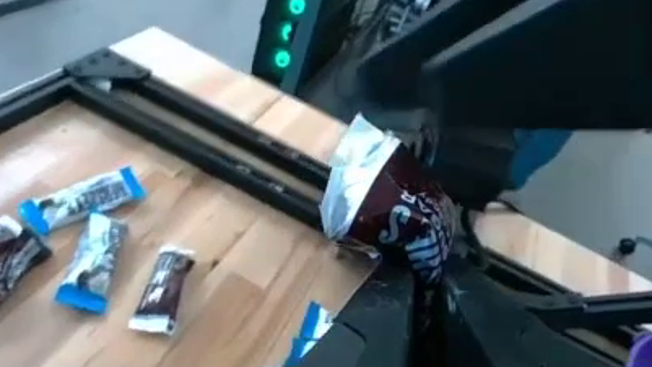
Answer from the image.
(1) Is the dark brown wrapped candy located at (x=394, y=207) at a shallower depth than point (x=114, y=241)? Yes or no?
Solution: yes
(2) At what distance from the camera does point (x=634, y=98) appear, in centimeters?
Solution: 9.1cm
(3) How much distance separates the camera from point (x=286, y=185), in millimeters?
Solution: 525mm
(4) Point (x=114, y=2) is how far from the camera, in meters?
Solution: 2.446m
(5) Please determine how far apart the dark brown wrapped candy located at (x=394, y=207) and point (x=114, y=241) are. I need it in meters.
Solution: 0.378m
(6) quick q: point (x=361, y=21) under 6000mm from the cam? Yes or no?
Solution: yes
